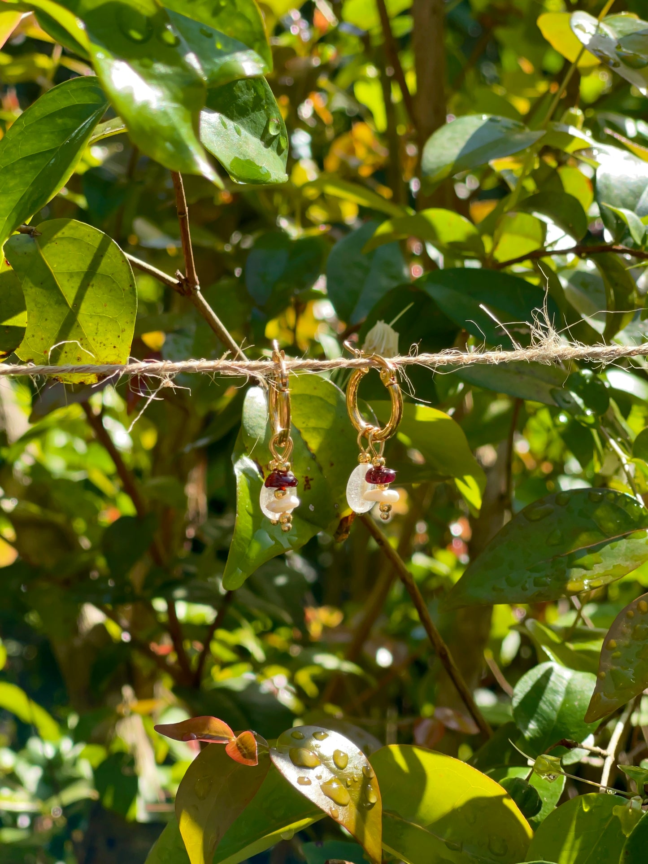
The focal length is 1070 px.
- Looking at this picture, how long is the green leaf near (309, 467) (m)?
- 0.042m
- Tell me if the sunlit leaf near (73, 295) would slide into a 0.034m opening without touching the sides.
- Yes
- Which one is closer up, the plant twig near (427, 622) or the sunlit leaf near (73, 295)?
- The sunlit leaf
